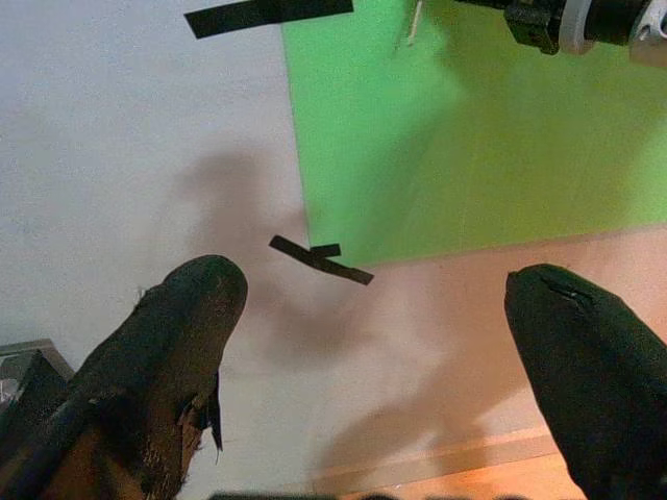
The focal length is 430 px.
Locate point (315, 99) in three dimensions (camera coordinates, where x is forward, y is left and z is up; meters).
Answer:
(0.339, 0.017, 0.120)

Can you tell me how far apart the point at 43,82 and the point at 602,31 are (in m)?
0.358

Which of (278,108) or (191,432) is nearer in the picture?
(191,432)

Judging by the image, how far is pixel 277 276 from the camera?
447 mm

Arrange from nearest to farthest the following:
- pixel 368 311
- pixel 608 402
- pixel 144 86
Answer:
pixel 608 402 → pixel 144 86 → pixel 368 311

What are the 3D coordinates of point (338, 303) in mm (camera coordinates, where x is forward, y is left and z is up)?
(484, -2, -61)

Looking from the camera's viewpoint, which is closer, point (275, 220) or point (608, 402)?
point (608, 402)

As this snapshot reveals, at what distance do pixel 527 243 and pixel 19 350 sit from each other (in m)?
0.568

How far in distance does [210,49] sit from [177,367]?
0.985 feet

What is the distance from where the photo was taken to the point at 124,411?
0.058m

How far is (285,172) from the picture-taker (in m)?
0.375

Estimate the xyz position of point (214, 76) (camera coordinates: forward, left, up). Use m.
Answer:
(0.321, 0.092, 0.131)

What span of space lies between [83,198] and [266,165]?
0.526 feet

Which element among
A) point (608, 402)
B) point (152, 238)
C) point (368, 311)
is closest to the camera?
point (608, 402)

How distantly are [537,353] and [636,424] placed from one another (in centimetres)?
2.5

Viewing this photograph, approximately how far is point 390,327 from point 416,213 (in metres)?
0.170

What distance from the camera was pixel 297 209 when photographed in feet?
1.312

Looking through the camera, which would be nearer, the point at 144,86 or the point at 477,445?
the point at 144,86

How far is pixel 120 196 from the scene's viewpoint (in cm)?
36.9

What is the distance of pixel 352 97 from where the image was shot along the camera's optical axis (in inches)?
13.44

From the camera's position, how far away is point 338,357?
54.7 centimetres

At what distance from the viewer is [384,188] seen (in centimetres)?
39.7

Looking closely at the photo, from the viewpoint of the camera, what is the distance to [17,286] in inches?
16.29
